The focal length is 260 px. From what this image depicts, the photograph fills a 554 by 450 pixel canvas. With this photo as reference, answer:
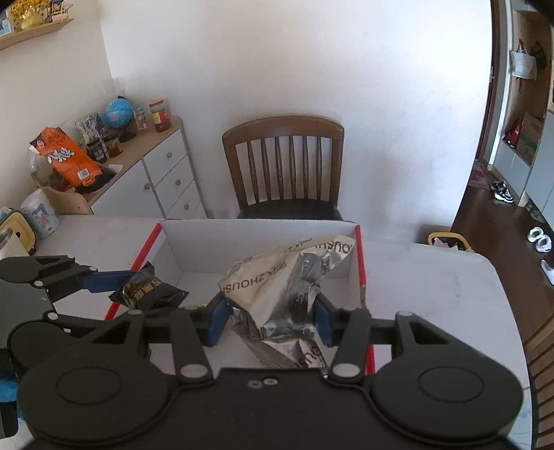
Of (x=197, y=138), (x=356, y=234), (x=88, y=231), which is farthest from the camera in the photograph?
(x=197, y=138)

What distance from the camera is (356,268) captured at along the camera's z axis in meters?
0.277

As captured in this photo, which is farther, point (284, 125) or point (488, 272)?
point (284, 125)

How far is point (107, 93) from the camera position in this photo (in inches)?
34.68

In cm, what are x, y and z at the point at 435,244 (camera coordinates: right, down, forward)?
(74.0, 3.3, 99.9)

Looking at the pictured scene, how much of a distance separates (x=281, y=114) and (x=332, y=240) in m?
0.910

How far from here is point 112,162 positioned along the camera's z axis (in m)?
0.797

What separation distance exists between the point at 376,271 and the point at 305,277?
29.3 cm

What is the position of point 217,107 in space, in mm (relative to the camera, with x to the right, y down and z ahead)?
(-217, -524, 933)

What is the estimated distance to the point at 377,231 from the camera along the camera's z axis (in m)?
1.186

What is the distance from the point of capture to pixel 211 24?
2.248 ft

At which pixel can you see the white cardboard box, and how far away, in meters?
(263, 239), 0.339 meters

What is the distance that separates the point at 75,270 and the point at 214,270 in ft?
0.807

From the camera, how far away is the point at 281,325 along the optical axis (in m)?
0.118

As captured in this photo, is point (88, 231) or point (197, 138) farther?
point (197, 138)

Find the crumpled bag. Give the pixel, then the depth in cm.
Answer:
(284, 291), 11.8 cm

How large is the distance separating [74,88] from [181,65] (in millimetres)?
479

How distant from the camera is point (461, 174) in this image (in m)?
0.865

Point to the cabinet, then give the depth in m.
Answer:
(156, 177), 0.888 m

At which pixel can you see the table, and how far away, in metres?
[433, 287], 0.337 metres

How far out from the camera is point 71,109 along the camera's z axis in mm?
721

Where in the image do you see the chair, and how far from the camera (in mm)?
(284, 163), 1001 mm
